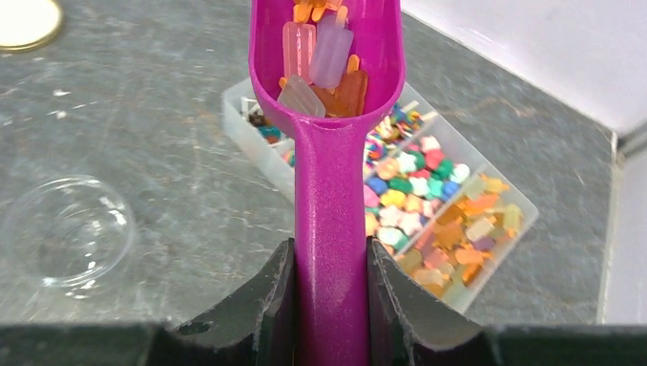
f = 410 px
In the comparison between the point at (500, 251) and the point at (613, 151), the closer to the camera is the point at (500, 251).
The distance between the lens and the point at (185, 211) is 386mm.
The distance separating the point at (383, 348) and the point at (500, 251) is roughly 351mm.
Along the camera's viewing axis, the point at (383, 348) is 83mm out.
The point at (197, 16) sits 492mm from the camera.
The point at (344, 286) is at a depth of 118mm.
